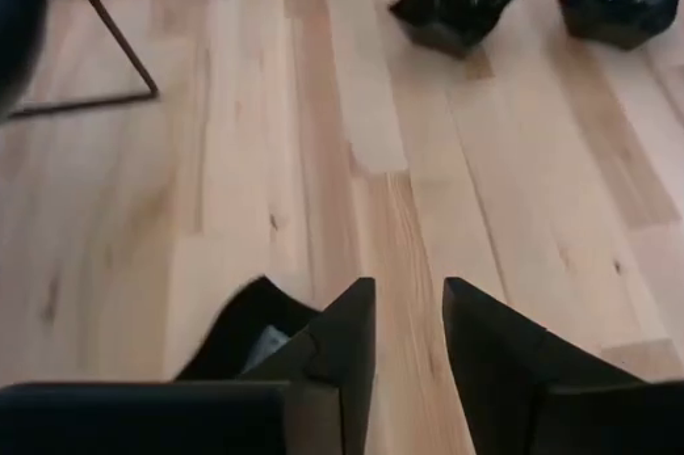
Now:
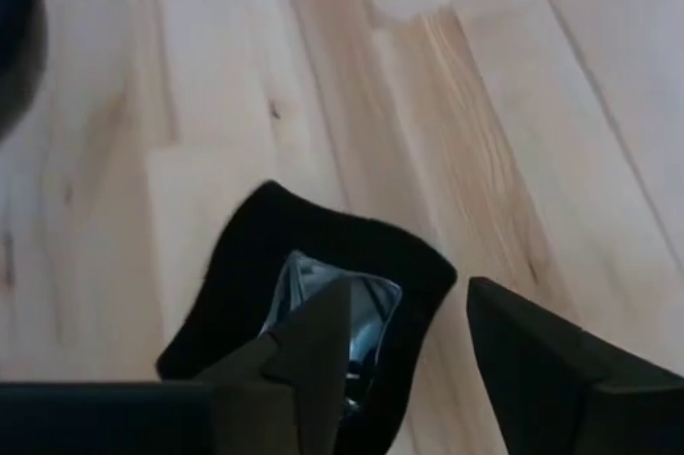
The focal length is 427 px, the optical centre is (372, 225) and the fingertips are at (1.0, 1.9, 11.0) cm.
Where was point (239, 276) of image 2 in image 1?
[229, 340]
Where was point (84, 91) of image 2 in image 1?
[137, 184]
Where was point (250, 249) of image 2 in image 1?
[240, 323]
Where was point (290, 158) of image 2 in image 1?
[279, 258]
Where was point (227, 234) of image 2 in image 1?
[226, 311]
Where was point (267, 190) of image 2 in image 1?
[260, 284]
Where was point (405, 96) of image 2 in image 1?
[366, 228]
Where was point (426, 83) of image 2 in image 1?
[382, 222]
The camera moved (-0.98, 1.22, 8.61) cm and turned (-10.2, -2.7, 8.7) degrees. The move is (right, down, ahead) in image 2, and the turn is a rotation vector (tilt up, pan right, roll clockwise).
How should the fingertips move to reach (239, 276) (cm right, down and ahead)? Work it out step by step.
Same point in image 1: (229, 340)
Lens distortion: small
With the camera's turn undone = (229, 340) rotated by (10.2, 2.7, -8.7) degrees = (268, 278)
Parallax in x = 268 − 239 = 29 px
Pixels from centre = 268 − 372 = -104 px
Depth = (focal length × move right − pixels from centre × move ahead) / parallax = (427 × (-0.98) − (-104) × 8.61) / 29 = (-418.46 − (-895.44)) / 29 = 476.98 / 29 = 16.4 cm
Right of the camera = (x − centre x) × depth / focal length = (239 − 372) × 16.4 / 427 = -5.1 cm
Down from the camera = (y − centre y) × depth / focal length = (276 − 225) × 16.4 / 427 = 2.0 cm
Offset = (right, down, depth) − fingertips = (-5.1, 2.0, 16.4) − (1.0, 1.9, 11.0) = (-6.1, 0.1, 5.4) cm
Between the fingers? no
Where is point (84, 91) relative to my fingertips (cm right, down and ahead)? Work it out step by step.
Same point in image 1: (137, 184)
Lens distortion: small
With the camera's turn undone = (137, 184) rotated by (10.2, 2.7, -8.7) degrees = (148, 143)
Parallax in x = 148 − 84 = 64 px
Pixels from centre = 148 − 372 = -224 px
Depth = (focal length × move right − pixels from centre × move ahead) / parallax = (427 × (-0.98) − (-224) × 8.61) / 64 = (-418.46 − (-1928.64)) / 64 = 1510.18 / 64 = 23.6 cm
Right of the camera ≈ -16.2 cm
Down from the camera ≈ -7.6 cm
Offset = (right, down, depth) − fingertips = (-16.2, -7.6, 23.6) − (1.0, 1.9, 11.0) = (-17.2, -9.5, 12.6) cm
Between the fingers? no
